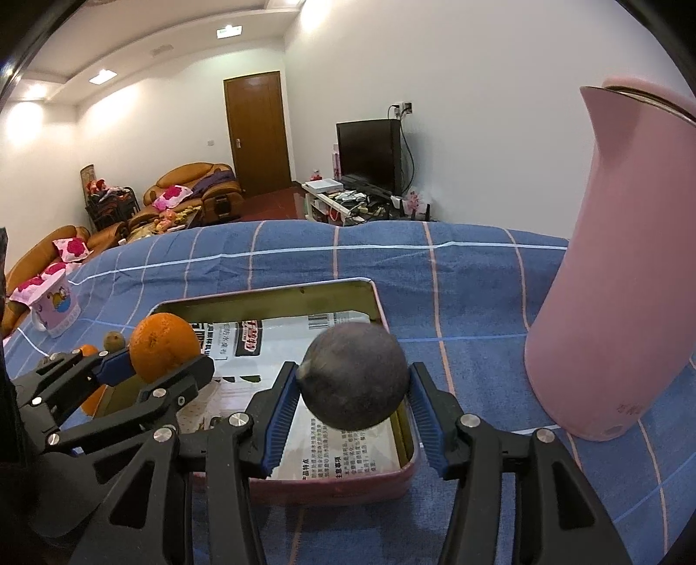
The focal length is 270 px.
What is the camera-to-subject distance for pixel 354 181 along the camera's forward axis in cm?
177.5

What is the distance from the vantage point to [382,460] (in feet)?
0.432

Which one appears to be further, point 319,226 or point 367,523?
point 319,226

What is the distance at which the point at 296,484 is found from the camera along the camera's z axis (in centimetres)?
8.6

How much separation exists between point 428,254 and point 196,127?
4.362m

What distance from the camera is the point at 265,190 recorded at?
3.921m

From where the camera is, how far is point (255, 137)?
339.3 cm

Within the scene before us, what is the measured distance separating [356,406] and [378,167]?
1614 millimetres

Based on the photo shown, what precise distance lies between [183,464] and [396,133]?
1501 mm

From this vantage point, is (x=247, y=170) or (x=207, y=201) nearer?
(x=207, y=201)

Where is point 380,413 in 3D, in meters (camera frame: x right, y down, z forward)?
(0.011, 0.043, 0.095)

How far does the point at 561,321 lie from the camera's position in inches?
5.40

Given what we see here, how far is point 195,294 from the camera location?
0.261m

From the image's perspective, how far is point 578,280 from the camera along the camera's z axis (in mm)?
121

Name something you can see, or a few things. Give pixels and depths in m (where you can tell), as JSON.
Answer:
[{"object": "dark round fruit", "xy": [355, 377], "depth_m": 0.092}, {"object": "tin", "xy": [393, 477], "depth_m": 0.089}, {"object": "pink jug", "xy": [622, 304]}]

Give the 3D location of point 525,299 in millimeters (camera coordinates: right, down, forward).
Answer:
(165, 0, 215)

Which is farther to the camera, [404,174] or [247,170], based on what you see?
[247,170]

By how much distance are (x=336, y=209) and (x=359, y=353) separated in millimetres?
1645
